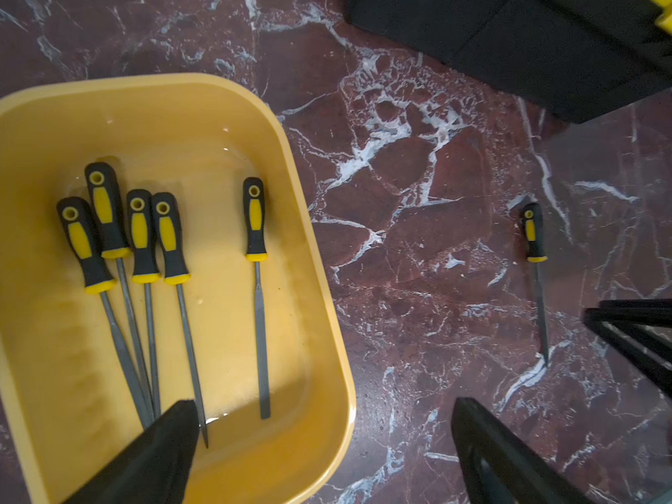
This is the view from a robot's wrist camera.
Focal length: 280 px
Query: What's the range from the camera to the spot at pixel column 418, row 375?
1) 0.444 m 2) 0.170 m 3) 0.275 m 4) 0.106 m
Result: 3) 0.275 m
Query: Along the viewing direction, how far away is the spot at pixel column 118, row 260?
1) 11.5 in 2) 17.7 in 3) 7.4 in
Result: 3) 7.4 in
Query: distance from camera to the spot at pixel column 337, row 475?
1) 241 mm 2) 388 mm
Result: 1) 241 mm
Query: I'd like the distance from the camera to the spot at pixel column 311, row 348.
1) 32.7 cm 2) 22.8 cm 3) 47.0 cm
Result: 2) 22.8 cm
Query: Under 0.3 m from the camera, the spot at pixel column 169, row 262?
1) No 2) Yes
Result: 2) Yes
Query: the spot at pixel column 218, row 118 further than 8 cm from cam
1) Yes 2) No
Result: 1) Yes
